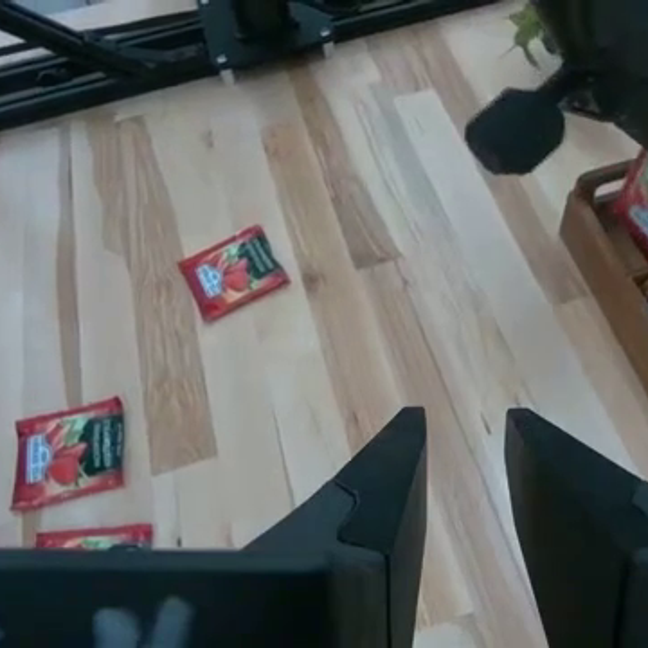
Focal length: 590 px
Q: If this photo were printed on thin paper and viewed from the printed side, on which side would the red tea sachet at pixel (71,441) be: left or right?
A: left
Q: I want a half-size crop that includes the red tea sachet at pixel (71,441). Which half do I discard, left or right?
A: right
